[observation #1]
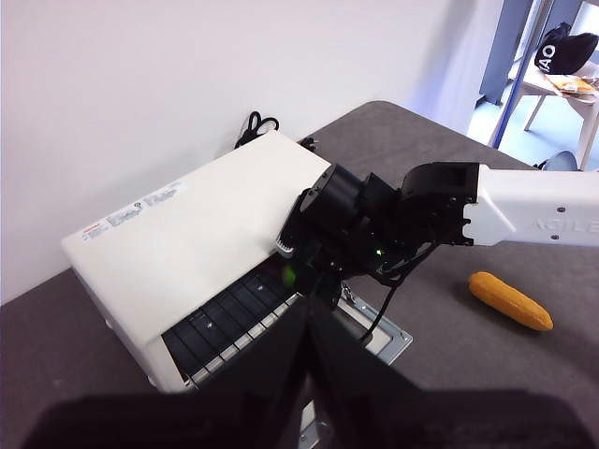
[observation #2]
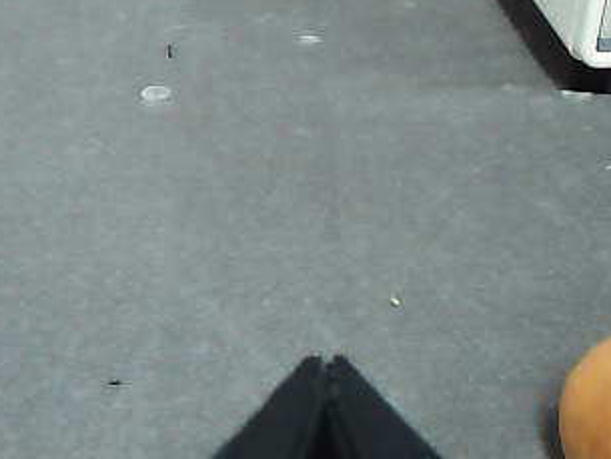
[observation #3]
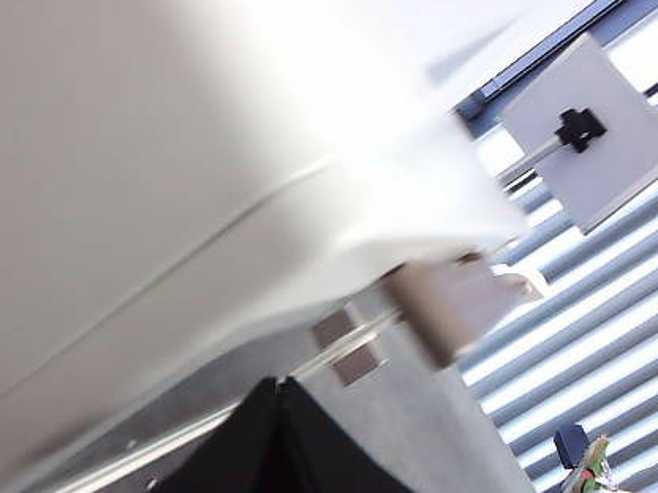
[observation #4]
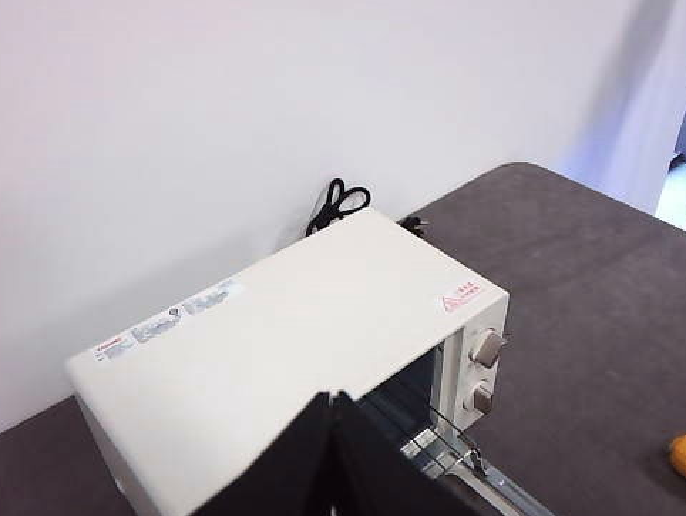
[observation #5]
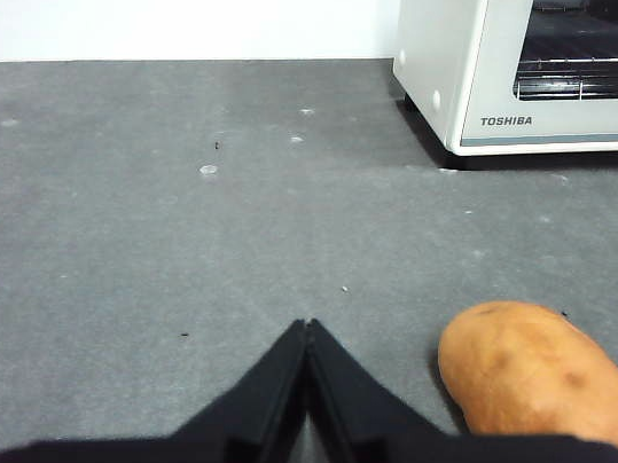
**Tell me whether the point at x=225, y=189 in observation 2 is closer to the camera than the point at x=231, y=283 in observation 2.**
no

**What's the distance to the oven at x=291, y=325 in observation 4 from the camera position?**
~59.5 cm

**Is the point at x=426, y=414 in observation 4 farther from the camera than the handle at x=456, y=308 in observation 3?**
yes

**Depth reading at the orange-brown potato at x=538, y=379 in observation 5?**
~19.6 cm

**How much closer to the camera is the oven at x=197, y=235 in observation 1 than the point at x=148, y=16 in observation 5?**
15.9 cm

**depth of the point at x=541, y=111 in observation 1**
~260.7 cm

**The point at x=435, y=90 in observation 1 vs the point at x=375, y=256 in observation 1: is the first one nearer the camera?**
no

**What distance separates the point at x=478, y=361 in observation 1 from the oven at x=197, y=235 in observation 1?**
~45.0 cm

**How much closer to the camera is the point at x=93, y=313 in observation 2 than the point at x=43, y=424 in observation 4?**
46.4 cm

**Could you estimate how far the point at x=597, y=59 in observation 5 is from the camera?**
~39.5 cm

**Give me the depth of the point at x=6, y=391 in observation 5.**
~25.8 cm

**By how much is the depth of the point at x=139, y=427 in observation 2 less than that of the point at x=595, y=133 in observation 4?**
111.6 cm

